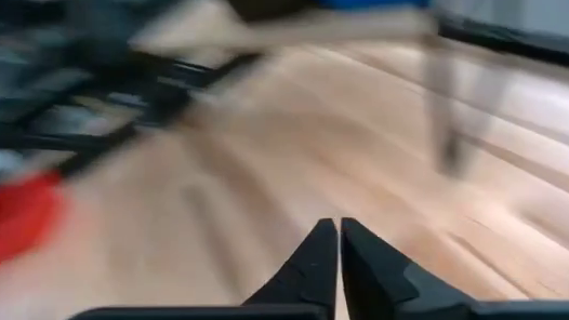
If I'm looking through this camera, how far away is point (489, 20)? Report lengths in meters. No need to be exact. About 0.44 meters
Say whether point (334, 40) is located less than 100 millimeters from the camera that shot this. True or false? False
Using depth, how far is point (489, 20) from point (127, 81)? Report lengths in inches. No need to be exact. About 22 inches
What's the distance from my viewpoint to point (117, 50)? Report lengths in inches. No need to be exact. About 22 inches
